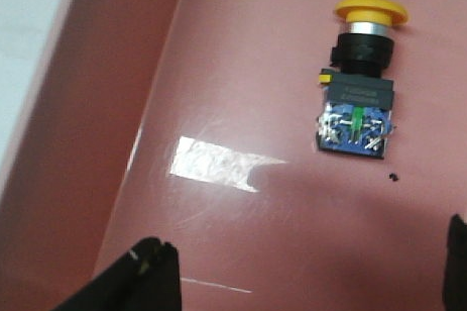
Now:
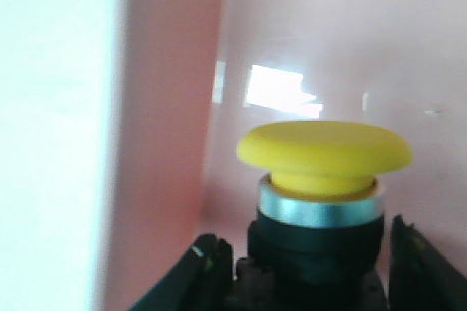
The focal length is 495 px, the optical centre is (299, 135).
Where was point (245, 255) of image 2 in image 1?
on the gripper
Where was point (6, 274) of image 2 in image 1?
out of view
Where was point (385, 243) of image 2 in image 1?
on the gripper
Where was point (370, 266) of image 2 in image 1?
on the gripper
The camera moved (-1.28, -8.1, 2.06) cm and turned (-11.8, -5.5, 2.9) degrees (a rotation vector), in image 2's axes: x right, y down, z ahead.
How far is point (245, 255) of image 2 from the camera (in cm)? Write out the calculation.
In image 1: it moves with the camera, so can't triangulate
Depth ≈ 9.9 cm
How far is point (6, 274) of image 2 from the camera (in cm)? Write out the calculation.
In image 1: out of view, so can't triangulate
Depth ≈ 26.7 cm
